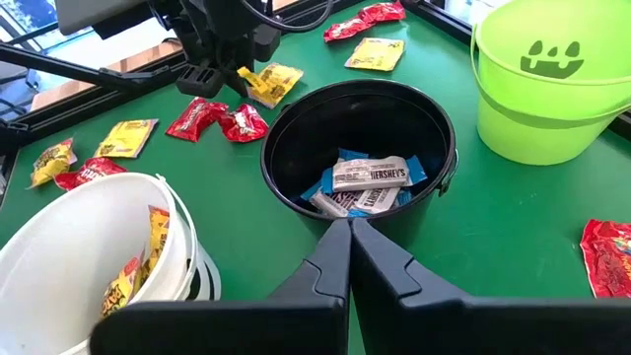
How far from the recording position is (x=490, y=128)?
33.5 cm

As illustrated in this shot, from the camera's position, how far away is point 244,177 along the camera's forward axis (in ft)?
1.322

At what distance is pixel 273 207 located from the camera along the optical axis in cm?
36.5

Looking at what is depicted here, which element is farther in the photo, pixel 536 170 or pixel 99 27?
pixel 99 27

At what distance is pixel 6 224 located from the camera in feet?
1.424

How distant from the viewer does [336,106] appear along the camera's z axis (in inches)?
11.96

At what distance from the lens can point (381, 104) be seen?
294 mm

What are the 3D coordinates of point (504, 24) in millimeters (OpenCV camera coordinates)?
(188, -159, 327)

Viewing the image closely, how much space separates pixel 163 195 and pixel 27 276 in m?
0.116

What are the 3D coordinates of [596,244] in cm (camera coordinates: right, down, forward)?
(23.4, 5.6, 26.9)

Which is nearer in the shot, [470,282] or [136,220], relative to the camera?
[470,282]

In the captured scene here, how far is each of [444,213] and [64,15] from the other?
0.902 m

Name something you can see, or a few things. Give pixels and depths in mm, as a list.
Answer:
- white bucket (89,266): 291 mm
- green bucket (547,84): 244 mm
- silver bar (369,175): 294 mm

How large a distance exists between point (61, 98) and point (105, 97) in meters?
0.126

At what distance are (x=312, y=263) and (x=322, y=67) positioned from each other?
0.486 meters

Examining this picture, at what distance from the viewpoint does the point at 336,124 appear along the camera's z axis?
31.6 centimetres

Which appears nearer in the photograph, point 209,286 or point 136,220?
point 209,286

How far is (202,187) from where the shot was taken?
0.405 m
